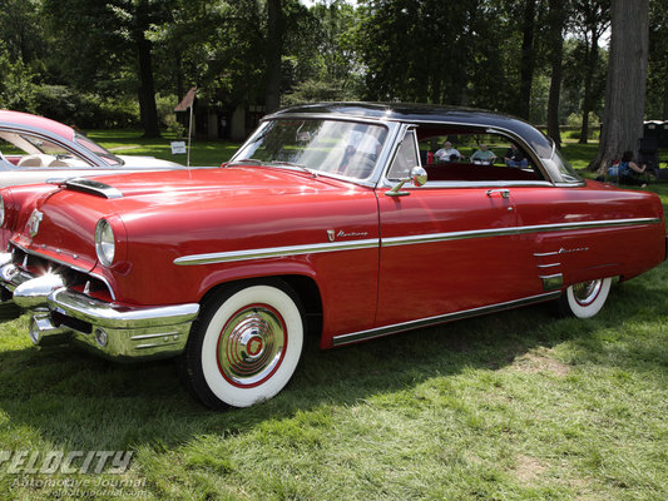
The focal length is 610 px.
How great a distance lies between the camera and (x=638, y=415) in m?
3.53

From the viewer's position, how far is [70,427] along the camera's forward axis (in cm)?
298

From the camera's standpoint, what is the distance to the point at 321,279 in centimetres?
340

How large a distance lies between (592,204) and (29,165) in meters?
4.93

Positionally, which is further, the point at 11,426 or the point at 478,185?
the point at 478,185

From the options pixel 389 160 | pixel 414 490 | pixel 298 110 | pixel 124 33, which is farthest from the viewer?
pixel 124 33

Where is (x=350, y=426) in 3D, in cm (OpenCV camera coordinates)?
(9, 92, 318)

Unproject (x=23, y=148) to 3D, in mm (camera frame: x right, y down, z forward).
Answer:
(-3004, -987, 5787)

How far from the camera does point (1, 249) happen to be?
500 cm

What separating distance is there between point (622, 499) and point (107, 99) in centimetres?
4816

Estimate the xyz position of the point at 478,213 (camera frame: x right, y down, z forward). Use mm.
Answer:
(978, -251, 4132)

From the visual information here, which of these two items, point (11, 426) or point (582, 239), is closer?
point (11, 426)

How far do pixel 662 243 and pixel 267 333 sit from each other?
13.1 feet

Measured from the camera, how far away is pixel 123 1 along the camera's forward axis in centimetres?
2807

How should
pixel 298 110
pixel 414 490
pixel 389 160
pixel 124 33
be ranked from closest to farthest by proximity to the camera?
pixel 414 490 < pixel 389 160 < pixel 298 110 < pixel 124 33

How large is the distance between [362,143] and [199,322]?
1.69 m

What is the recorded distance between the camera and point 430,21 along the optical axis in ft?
79.0

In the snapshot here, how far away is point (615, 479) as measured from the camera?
9.44 ft

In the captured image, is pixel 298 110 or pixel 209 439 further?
pixel 298 110

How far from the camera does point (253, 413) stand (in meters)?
3.22

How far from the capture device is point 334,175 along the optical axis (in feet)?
12.9

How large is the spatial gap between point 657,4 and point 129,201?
26.5 meters

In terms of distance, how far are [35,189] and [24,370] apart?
117cm
